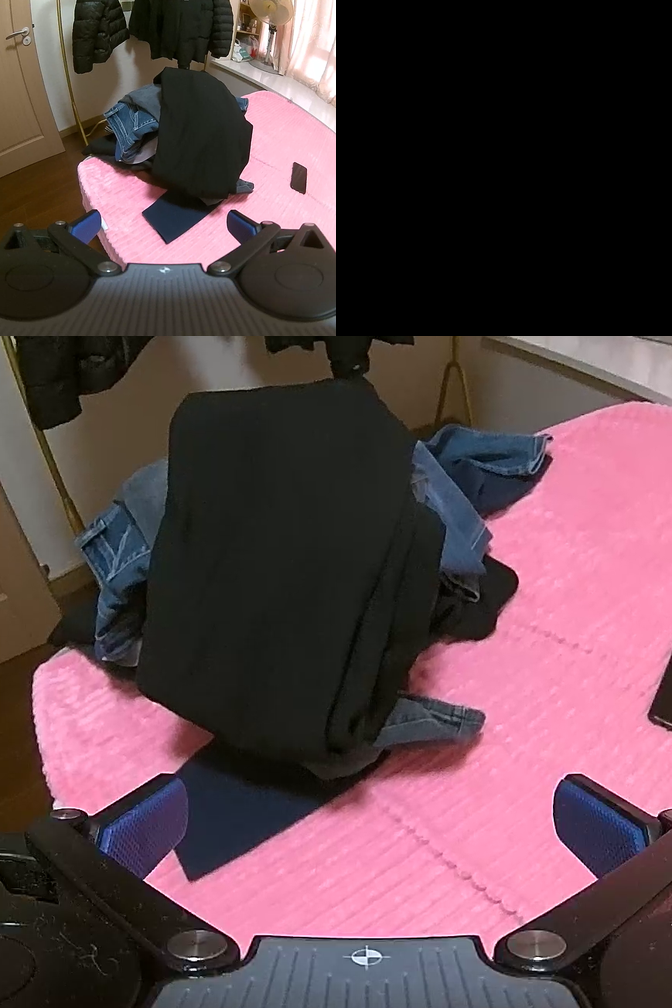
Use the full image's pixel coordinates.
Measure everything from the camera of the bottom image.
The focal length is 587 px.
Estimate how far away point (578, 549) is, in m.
0.827
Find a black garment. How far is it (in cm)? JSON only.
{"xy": [283, 585], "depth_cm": 53.5}
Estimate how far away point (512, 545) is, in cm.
84.4
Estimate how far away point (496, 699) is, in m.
0.666
